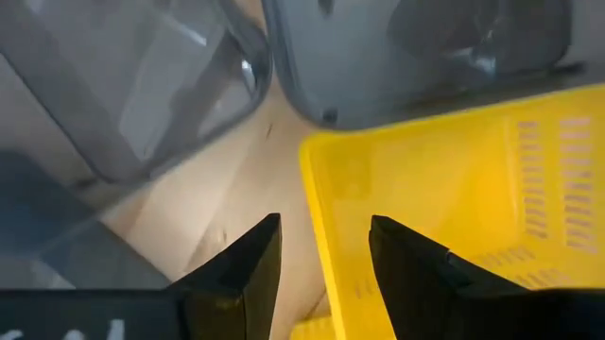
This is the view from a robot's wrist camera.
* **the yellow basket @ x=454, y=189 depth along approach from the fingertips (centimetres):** 9.3
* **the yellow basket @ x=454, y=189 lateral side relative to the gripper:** right
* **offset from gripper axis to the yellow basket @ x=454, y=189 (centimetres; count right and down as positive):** (9.3, 2.7)
